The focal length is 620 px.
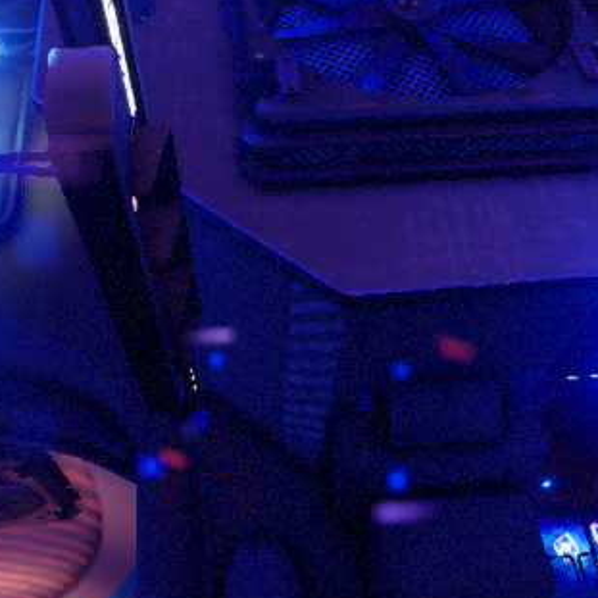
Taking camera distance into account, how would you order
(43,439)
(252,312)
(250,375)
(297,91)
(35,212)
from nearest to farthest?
(297,91)
(252,312)
(250,375)
(35,212)
(43,439)

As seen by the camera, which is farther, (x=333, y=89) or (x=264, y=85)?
(x=264, y=85)

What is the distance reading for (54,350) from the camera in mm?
12412

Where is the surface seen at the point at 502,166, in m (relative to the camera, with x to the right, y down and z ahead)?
(2.31, -1.42, 7.42)

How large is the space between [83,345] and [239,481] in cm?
422

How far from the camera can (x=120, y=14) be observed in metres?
3.92

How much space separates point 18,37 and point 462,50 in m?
14.7

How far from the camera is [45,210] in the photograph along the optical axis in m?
14.2

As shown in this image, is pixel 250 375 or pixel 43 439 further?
pixel 43 439

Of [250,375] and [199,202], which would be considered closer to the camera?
[199,202]

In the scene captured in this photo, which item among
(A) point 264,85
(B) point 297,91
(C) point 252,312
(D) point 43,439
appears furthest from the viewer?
(D) point 43,439

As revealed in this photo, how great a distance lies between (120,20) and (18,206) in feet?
35.4

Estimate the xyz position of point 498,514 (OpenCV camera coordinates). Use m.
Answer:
(2.75, 2.98, 8.08)

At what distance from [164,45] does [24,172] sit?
155 inches

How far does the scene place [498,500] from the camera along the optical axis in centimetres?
819

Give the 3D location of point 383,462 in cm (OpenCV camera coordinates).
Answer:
(116, 229, 823)

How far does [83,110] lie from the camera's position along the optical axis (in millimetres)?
2943

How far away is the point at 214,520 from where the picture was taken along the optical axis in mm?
9909

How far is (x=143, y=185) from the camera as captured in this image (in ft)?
10.9

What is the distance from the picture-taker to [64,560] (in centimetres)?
2706

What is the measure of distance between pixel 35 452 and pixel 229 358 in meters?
11.2

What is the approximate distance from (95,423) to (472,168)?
1013 cm

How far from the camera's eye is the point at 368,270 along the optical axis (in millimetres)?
6771
